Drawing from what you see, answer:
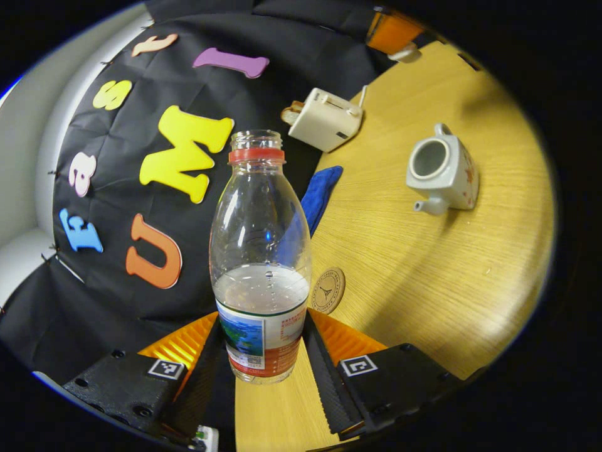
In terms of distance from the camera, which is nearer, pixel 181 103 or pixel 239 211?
pixel 239 211

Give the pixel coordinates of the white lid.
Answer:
(405, 54)

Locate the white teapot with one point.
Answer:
(444,169)

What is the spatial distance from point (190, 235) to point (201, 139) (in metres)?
0.372

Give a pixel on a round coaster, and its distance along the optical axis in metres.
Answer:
(328, 290), 0.310 metres

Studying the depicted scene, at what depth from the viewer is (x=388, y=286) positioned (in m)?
0.212

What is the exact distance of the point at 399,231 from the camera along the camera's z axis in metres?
0.236

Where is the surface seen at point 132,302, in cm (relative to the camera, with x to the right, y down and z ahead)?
(-73.2, 39.3, 59.2)

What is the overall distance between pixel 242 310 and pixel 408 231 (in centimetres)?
21.0

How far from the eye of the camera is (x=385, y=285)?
217mm

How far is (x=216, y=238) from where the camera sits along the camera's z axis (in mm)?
100

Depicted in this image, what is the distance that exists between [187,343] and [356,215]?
0.326m

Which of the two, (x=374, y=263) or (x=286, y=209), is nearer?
(x=286, y=209)

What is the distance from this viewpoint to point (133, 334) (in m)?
0.504

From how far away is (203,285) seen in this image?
0.641m

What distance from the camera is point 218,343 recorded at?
10.1cm

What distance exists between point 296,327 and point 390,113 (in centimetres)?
47.1

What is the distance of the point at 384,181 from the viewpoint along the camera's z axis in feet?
0.988

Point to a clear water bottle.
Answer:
(261, 251)

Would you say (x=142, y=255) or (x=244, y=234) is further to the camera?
(x=142, y=255)

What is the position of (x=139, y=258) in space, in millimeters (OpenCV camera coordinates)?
(-627, 145, 591)
